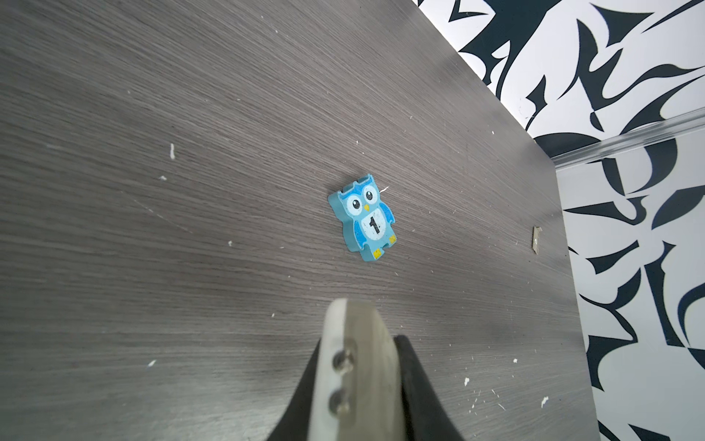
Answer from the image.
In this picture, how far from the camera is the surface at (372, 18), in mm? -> 330
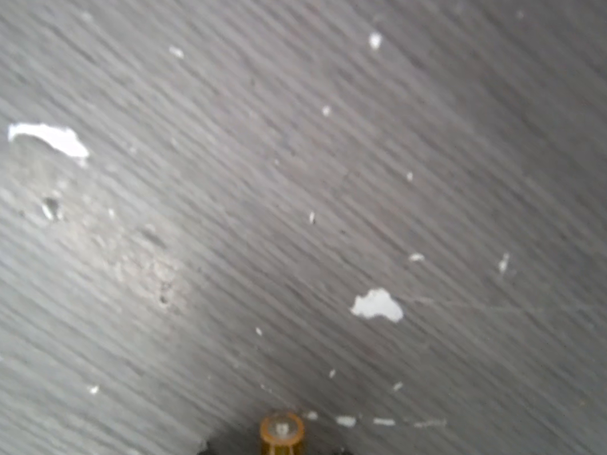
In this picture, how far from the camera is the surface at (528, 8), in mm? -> 75
